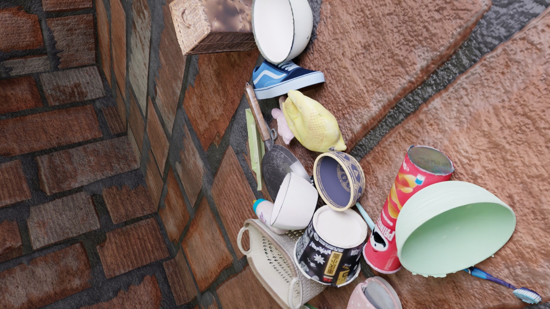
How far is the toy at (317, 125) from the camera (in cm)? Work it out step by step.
Edges: (289, 91), (343, 151)
Actual span across the view ~ 15.7 cm
Apparent span = sqrt((343 - 289)**2 + (151 - 91)**2) = 81 px
Focal length ~ 390 px
Depth = focal length * actual span / apparent span = 390 * 15.7 / 81 = 75.6 cm
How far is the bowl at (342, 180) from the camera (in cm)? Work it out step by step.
Edges: (339, 151), (339, 211)
Actual span across the view ~ 11.3 cm
Apparent span = 211 - 151 = 60 px
Depth = focal length * actual span / apparent span = 390 * 11.3 / 60 = 73.5 cm
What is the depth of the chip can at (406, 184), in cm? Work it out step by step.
Edges: (437, 148), (372, 267)
Actual span across the view ~ 21.6 cm
Apparent span = sqrt((437 - 372)**2 + (267 - 148)**2) = 136 px
Depth = focal length * actual span / apparent span = 390 * 21.6 / 136 = 61.9 cm
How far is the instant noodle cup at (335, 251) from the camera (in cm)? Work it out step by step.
Edges: (327, 205), (327, 284)
Actual span across the view ~ 15.6 cm
Apparent span = 284 - 205 = 79 px
Depth = focal length * actual span / apparent span = 390 * 15.6 / 79 = 77.0 cm
